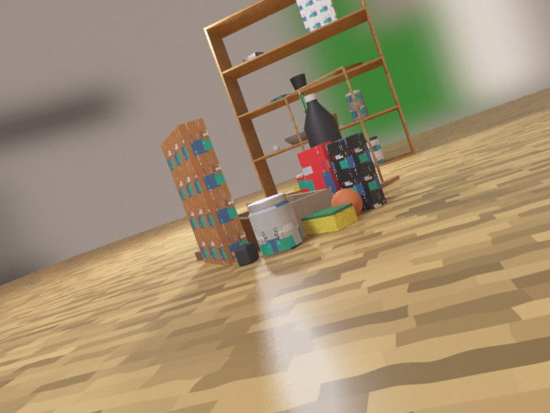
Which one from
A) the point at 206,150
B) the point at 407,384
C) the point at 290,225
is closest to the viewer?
the point at 407,384

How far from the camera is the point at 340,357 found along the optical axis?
34.3cm

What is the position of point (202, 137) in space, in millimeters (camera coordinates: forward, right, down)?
(915, -151, -144)

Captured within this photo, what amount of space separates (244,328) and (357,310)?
13.5 cm

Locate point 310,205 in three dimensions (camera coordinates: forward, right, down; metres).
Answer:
(1.003, 0.080, -0.003)

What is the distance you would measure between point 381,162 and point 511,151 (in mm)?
1111

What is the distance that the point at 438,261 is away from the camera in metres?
0.486

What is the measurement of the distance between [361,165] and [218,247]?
359 millimetres

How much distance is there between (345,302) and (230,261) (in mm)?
488

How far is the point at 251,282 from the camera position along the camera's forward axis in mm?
703

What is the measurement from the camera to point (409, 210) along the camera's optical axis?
0.828 m

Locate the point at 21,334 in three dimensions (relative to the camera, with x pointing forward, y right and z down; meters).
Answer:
(1.019, -0.592, 0.297)

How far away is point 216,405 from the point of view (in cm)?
33.6

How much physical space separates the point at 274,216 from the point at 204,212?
18.1 cm

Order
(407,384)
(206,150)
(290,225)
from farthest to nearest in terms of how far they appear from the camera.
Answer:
(206,150)
(290,225)
(407,384)

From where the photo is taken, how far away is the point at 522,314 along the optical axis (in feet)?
1.024

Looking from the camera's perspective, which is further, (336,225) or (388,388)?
(336,225)

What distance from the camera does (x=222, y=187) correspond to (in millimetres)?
925

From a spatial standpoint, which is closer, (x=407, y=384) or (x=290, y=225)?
(x=407, y=384)

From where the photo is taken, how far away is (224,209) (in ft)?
3.028

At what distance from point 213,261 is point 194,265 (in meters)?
0.116

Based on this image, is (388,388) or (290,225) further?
(290,225)

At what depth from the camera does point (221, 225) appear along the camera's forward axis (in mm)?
917
